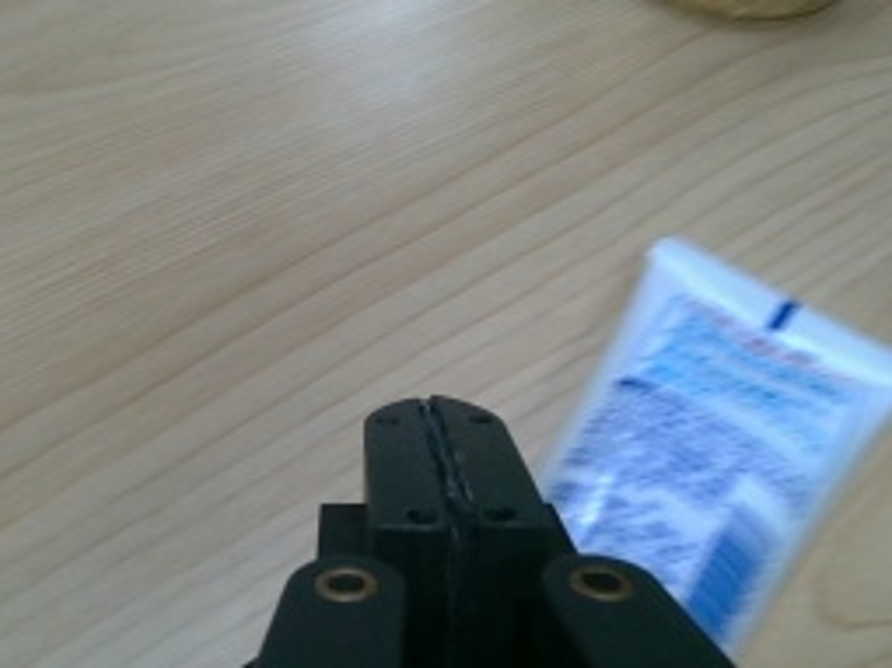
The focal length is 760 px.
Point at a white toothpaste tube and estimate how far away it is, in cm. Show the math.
Pixel: (746, 393)
Edges: (609, 362), (826, 510)
Span in the image = √((826 − 609)² + (510 − 362)²) = 263 px
Physical span ≈ 5.4 cm
Distance = focal length × physical span ÷ span in the image = 760 × 5.4 ÷ 263 = 15.6 cm
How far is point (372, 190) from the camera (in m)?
0.20
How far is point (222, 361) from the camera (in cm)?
17.9
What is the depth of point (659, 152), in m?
0.20
